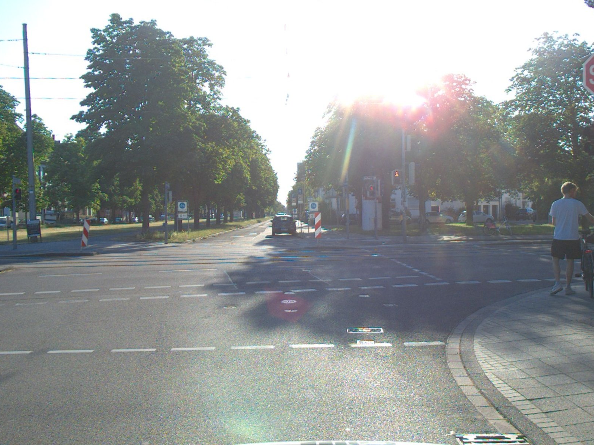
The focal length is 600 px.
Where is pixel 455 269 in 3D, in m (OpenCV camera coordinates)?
(3.95, 1.11, 14.84)

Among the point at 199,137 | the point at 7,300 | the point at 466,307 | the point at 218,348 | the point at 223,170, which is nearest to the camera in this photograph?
the point at 218,348

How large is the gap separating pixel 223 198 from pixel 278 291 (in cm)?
6401

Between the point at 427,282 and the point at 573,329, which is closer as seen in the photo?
the point at 573,329

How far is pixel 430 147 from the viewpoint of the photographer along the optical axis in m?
31.9

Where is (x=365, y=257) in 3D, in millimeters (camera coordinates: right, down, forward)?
(2147, 1030, 18623)

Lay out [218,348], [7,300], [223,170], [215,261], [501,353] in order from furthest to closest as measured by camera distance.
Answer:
1. [223,170]
2. [215,261]
3. [7,300]
4. [218,348]
5. [501,353]

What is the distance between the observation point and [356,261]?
17053 mm

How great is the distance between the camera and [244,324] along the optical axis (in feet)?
28.0

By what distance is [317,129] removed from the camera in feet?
188

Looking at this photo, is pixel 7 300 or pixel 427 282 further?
pixel 427 282

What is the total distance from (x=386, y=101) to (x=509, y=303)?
26.1 metres

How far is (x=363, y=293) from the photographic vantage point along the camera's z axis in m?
11.3

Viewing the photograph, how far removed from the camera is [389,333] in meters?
7.88

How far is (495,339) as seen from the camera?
23.6ft

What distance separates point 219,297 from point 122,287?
2.91 metres

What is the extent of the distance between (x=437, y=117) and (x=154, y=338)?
27.7 metres

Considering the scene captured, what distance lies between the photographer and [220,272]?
1509cm

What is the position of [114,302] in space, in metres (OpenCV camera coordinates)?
(-3.23, 1.34, 10.73)

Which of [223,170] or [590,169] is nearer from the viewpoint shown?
[590,169]

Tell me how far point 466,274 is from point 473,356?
290 inches

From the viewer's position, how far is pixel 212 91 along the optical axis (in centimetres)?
4896

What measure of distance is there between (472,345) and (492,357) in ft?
2.04
